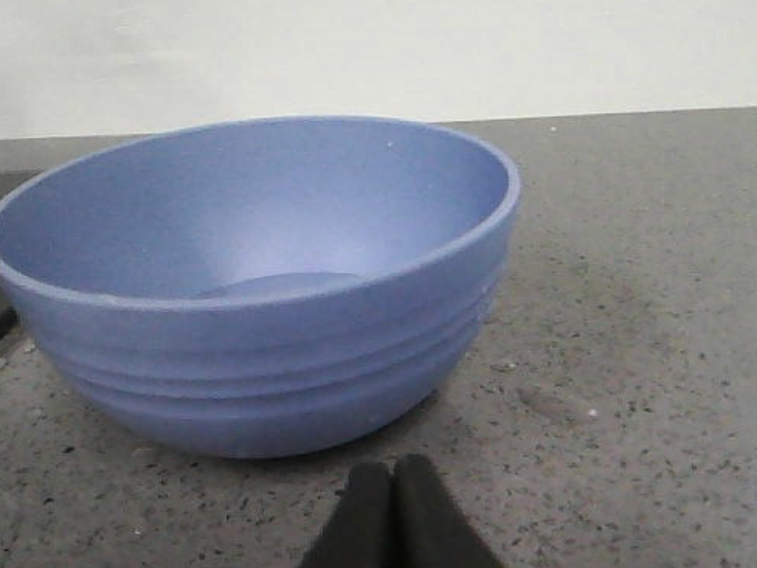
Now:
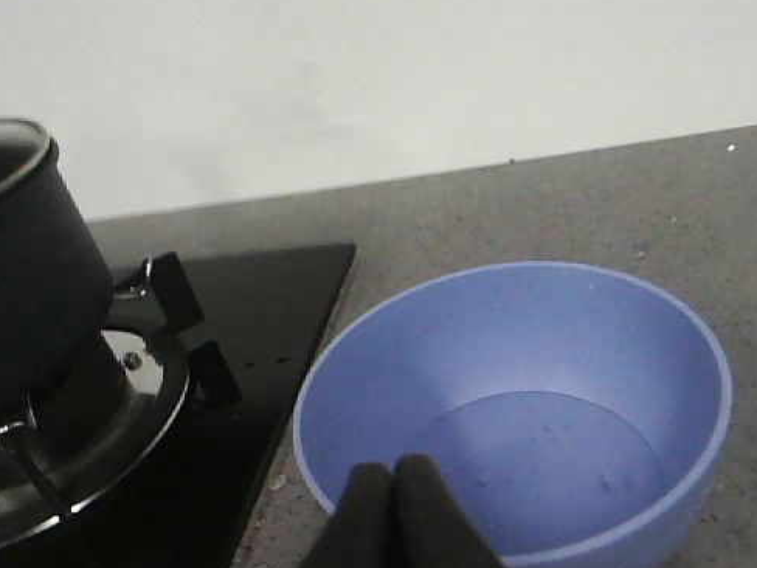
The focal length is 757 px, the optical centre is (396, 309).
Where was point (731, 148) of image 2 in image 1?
[553, 129]
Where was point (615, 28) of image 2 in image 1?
[450, 2]
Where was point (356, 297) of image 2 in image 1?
hidden
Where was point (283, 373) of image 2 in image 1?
hidden
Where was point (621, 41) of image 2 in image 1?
[455, 16]
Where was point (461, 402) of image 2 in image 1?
[235, 280]
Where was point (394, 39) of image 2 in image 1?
out of view
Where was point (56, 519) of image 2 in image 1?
out of view
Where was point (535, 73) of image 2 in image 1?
[370, 38]
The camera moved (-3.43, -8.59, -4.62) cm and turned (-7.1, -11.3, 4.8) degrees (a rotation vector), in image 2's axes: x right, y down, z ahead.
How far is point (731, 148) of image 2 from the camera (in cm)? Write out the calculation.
Same point in image 1: (553, 129)
Lens distortion: small
Corrected for the turn = (553, 129) rotated by (7.1, 11.3, -4.8) degrees = (706, -10)
Parallax in y = -10 - 148 = -158 px
Pixels from centre = -10 - 309 = -319 px
Depth = (focal length × move down - pixels from centre × move ahead) / parallax = (757 × (-8.59) - (-319) × (-4.62)) / (-158) = (-6502.63 - 1473.78) / (-158) = -7976.41 / (-158) = 50.5 cm
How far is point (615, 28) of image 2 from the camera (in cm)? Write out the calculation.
Same point in image 1: (450, 2)
Lens distortion: small
Corrected for the turn = (450, 2) rotated by (7.1, 11.3, -4.8) degrees = (580, -137)
Parallax in y = -137 - 28 = -165 px
Pixels from centre = -137 - 309 = -446 px
Depth = (focal length × move down - pixels from centre × move ahead) / parallax = (757 × (-8.59) - (-446) × (-4.62)) / (-165) = (-6502.63 - 2060.52) / (-165) = -8563.15 / (-165) = 51.9 cm
